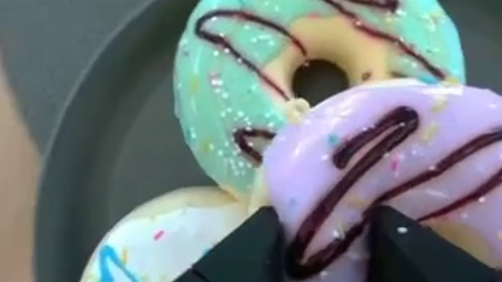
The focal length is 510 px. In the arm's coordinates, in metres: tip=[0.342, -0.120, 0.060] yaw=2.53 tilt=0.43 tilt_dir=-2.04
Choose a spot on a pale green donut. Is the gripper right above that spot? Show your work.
Pale green donut: pixel (304, 28)
Spot straight below the gripper: (310, 230)
Error right in the image ≈ 0.000 m
Error up in the image ≈ 0.052 m
Image right, in the arm's axes = (cos(yaw), sin(yaw)) = (cos(2.53), sin(2.53)) = (-0.819, 0.574)
Image up, in the arm's axes = (-sin(yaw), cos(yaw)) = (-0.574, -0.819)
Move = error right × image right + error up × image up = 0.000 × (-0.819, 0.574) + 0.052 × (-0.574, -0.819) = (-0.030, -0.043) m
Goal = tip + move = (0.342, -0.120) + (-0.030, -0.043) = (0.312, -0.163) m
Distance to move = √((-0.030)² + (-0.043)²) = 0.052 m
Lined up (within 0.02 m)? 0.052 ≥ 0.02, so no
